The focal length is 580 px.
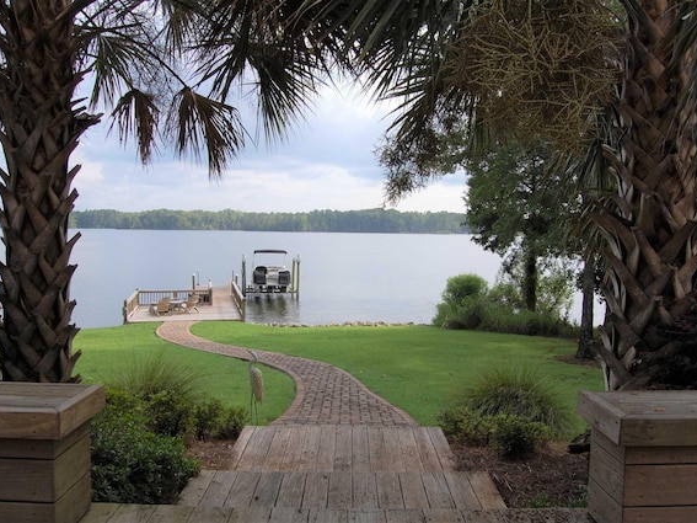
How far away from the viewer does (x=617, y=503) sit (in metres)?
2.08

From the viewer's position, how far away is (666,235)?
309 cm

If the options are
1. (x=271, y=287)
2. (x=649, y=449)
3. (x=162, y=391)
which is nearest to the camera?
(x=649, y=449)

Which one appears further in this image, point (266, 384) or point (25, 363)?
point (266, 384)

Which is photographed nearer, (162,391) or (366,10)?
(366,10)

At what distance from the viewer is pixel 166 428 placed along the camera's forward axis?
16.4 feet

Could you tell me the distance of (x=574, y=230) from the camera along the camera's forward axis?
492 centimetres

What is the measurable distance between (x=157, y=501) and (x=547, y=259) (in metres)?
15.5

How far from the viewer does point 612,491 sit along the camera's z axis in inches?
83.5

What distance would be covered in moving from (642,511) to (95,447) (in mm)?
2642

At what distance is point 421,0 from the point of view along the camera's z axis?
303cm

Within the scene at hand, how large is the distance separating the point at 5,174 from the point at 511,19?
286 centimetres

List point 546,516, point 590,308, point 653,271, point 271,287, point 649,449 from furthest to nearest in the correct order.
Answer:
point 271,287, point 590,308, point 653,271, point 546,516, point 649,449

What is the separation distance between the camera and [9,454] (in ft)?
6.70

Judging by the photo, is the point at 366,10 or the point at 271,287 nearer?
the point at 366,10

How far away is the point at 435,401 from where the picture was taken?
8.41 metres

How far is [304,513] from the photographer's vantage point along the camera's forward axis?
7.97 feet

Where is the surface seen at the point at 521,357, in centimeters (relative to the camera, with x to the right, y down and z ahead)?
(383, 212, 1270)

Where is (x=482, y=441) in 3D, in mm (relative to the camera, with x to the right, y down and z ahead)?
(1190, 1593, 5105)

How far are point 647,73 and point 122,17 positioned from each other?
3812 millimetres

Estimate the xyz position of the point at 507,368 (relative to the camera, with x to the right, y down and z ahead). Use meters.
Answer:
(1.84, 1.24, 6.66)

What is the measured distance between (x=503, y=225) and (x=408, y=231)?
1568 centimetres

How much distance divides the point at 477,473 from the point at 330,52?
3.10 m
